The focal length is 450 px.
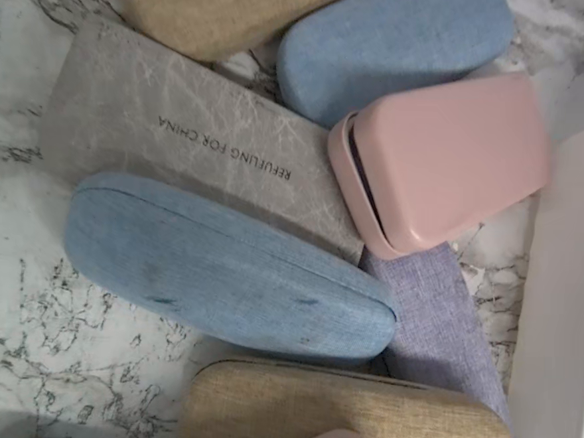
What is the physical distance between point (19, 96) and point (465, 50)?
0.788ft

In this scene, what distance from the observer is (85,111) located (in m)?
0.192

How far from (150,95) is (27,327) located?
0.117 metres

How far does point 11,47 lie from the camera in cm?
21.5

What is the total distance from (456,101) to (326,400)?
0.156 metres

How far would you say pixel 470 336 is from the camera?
9.55 inches

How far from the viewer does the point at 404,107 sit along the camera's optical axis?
0.217 metres

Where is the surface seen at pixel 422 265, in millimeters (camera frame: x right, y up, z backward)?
(69, -24, -243)

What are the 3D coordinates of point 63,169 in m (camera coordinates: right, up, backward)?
(-0.100, 0.019, -0.190)

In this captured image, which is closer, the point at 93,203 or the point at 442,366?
the point at 93,203

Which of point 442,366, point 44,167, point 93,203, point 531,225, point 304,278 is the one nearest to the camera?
point 93,203

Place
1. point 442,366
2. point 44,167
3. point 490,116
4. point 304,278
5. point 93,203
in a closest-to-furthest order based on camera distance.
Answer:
point 93,203, point 304,278, point 44,167, point 442,366, point 490,116

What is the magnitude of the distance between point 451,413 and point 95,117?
20.0 centimetres

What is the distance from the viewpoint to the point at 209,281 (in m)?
0.177

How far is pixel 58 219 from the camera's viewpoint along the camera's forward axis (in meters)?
0.211

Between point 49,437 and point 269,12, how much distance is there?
22.1 centimetres

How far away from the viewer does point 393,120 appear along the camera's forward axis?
0.210 m

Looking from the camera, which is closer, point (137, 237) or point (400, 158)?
point (137, 237)

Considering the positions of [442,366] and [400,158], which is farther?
[442,366]

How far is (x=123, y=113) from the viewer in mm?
197

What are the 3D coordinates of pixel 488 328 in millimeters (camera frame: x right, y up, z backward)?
(126, -68, -295)

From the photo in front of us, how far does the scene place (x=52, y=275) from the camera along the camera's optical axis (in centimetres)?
20.6

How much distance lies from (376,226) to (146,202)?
0.335ft
